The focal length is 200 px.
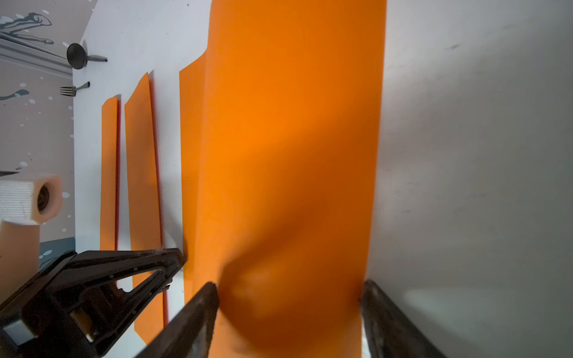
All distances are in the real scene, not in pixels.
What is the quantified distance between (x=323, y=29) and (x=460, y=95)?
60 mm

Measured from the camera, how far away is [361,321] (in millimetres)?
94

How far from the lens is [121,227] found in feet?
1.002

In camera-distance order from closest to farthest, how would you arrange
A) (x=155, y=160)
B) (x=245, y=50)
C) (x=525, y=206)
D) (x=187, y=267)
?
1. (x=525, y=206)
2. (x=245, y=50)
3. (x=187, y=267)
4. (x=155, y=160)

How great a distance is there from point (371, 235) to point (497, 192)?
0.157 feet

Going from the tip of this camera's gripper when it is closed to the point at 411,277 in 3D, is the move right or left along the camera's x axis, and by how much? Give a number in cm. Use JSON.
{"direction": "right", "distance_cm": 5.3}

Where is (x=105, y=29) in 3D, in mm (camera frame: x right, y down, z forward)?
(-327, -245, 359)

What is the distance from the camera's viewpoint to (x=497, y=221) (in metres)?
0.072

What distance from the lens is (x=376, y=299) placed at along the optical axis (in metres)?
0.079

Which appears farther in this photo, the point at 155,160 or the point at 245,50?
the point at 155,160

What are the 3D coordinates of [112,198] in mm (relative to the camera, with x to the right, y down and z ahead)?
(-284, 33, 326)

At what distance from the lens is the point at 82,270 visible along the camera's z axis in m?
0.156

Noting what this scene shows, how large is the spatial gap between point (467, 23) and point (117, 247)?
44.4cm

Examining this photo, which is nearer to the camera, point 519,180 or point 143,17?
point 519,180

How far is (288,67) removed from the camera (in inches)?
3.47

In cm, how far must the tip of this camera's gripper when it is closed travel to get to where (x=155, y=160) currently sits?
21.5

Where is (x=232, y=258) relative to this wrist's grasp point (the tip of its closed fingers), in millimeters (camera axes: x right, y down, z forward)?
(-28, -13, 4)

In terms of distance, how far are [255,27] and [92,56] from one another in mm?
506

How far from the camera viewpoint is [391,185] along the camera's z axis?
3.61 inches

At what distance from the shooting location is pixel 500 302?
7.2 cm

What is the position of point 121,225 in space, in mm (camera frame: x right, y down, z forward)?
(-255, 69, 308)

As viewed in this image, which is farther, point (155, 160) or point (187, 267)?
point (155, 160)

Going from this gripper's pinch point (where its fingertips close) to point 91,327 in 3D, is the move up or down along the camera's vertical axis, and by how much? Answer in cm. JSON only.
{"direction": "down", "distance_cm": 5.7}

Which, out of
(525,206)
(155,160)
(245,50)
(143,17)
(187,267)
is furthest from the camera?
(143,17)

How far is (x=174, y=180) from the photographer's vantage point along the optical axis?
20.8 cm

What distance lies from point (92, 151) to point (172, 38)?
35.9cm

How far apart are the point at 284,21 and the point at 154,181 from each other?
22.2 centimetres
